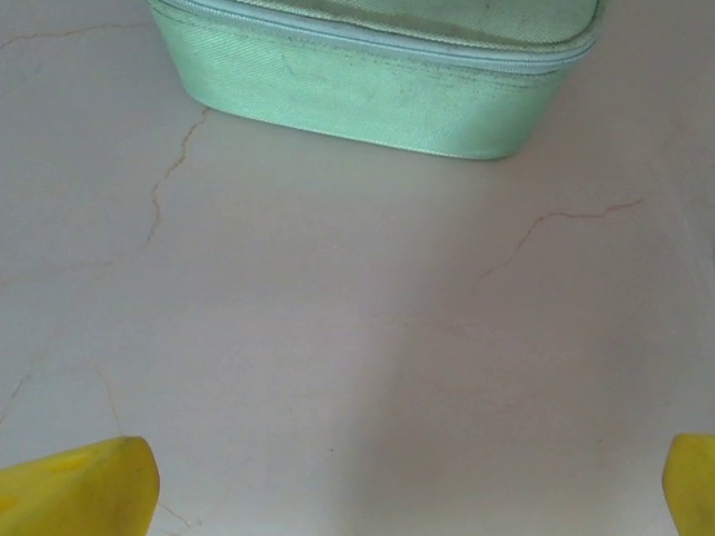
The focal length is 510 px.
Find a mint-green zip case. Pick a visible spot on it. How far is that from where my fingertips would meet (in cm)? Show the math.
Where the fingertips would meet: pixel (409, 462), depth: about 9.4 cm
Mint-green zip case: pixel (374, 54), depth: about 23.2 cm
Forward = object depth - fingertip depth = 23.2 - 9.4 = 13.8 cm
Right of the fingertips: about -1.3 cm
Down from the fingertips: about -13.5 cm
Total distance = sqrt(forward^2 + right^2 + down^2) = sqrt(13.8^2 + (-1.3)^2 + (-13.5)^2) = 19.3 cm
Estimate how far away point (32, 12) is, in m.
0.308
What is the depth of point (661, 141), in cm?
32.9
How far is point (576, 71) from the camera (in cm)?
33.7
